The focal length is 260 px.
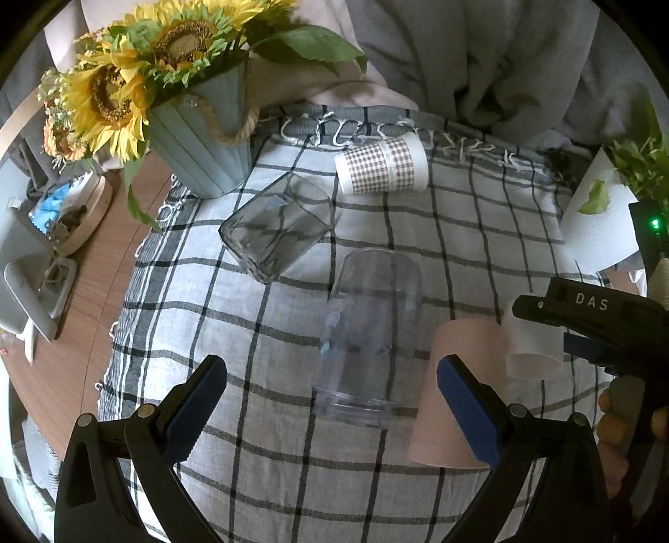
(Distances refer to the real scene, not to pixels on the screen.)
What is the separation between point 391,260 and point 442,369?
9.2 cm

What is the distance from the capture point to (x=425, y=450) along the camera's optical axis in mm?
141

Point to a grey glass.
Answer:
[277, 225]

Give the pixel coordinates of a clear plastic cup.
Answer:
(368,338)

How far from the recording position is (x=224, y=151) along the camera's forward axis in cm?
24.1

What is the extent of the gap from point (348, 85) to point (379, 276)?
1.087ft

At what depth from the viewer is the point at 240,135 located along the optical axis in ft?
0.76

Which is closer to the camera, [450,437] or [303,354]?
[450,437]

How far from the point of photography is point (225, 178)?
10.88 inches

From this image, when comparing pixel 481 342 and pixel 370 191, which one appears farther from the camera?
pixel 370 191

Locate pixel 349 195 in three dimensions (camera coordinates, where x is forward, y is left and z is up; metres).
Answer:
(0.287, -0.021, 0.103)

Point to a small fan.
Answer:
[29,272]

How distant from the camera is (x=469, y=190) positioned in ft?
0.96

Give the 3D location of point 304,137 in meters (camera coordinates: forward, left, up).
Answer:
(0.332, 0.039, 0.215)

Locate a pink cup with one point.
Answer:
(468, 355)

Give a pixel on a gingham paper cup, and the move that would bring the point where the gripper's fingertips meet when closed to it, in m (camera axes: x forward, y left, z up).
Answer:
[383, 165], offset (0.111, -0.053, 0.157)

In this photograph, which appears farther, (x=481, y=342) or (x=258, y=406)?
(x=258, y=406)

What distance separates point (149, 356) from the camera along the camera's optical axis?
0.688 ft

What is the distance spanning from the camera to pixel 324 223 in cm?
26.9

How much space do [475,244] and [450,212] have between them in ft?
0.16

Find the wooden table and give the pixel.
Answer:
(79, 301)

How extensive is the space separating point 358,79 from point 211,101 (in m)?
0.25

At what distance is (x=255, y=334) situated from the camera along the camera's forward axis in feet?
0.72
